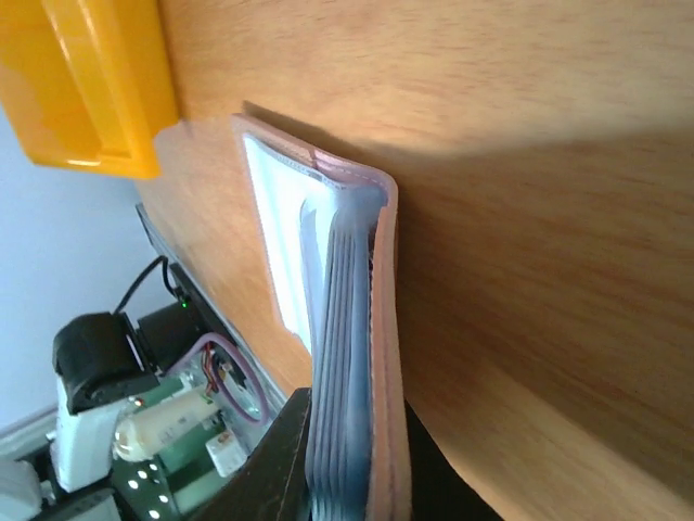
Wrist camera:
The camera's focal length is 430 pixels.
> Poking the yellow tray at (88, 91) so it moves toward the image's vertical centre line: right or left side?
left
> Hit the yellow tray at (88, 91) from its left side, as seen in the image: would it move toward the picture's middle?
yes
